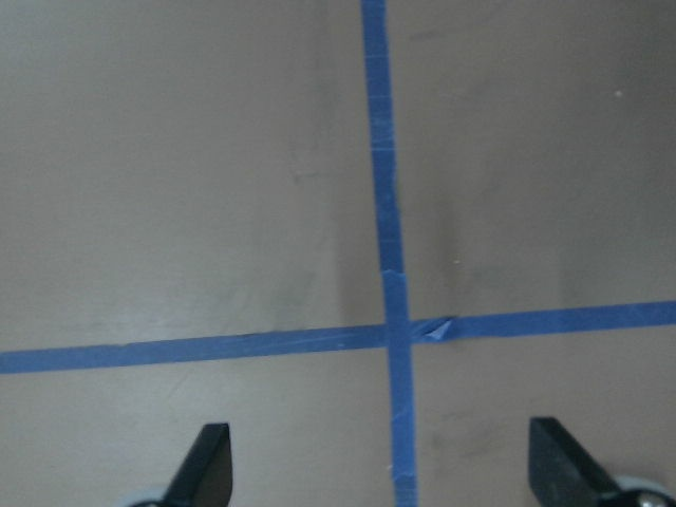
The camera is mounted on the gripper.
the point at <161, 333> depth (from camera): 0.210 m
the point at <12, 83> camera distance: 0.204 m
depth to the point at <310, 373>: 0.209 m
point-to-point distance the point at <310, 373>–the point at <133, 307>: 0.081 m
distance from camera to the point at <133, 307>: 0.210 m
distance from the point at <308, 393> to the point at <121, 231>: 0.105 m
